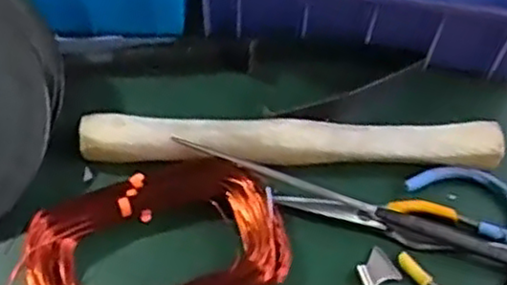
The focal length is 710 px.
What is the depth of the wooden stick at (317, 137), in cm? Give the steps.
Opposite edges: (79, 137), (506, 145)
True size ≈ 33.2 cm
Size in pixels = √((506 - 79)² + (145 - 137)²) = 427 px
Depth = focal length · true size / size in pixels = 710 · 33.2 / 427 = 55.2 cm
